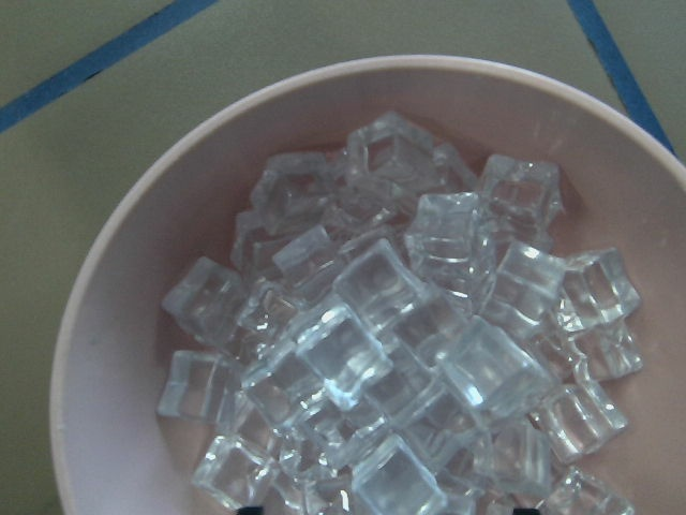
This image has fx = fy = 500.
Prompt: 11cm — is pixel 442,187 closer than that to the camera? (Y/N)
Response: N

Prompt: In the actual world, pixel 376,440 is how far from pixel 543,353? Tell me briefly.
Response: Estimated: 6.8cm.

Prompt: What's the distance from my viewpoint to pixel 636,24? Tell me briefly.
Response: It's roughly 22.5cm from the lens.

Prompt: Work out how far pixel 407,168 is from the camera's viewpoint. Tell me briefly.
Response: Its depth is about 17.2cm.

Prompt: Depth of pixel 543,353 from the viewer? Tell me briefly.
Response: Close to 18.1cm.

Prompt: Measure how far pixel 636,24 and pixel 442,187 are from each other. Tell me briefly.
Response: Looks like 13.8cm.

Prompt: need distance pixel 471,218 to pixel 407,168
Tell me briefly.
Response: That's roughly 2.8cm.

